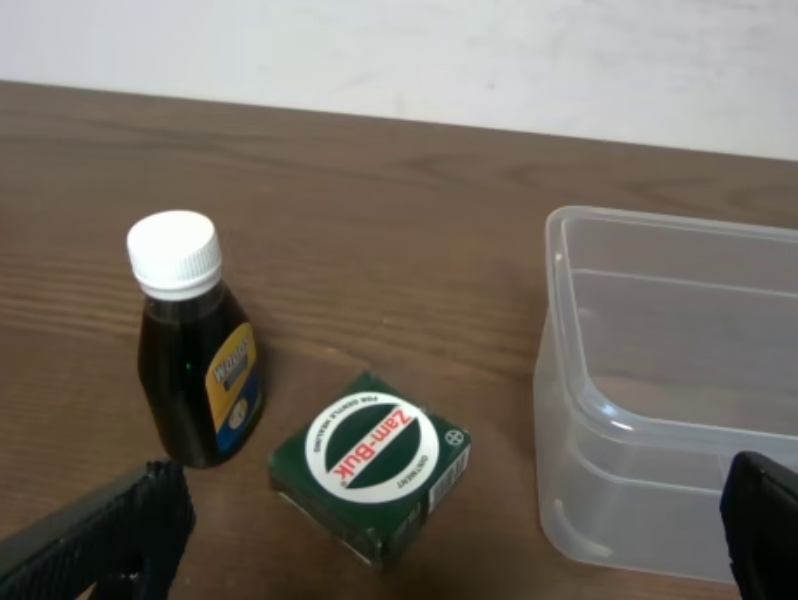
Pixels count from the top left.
will need to grip the green Zam-Buk box, how wide is it
(Unit: centimetres)
6.4 cm
What's the z-distance of the green Zam-Buk box from the camera? (Unit: centimetres)
23.2 cm
The white cap is how far from the camera? (Unit: centimetres)
19.7 cm
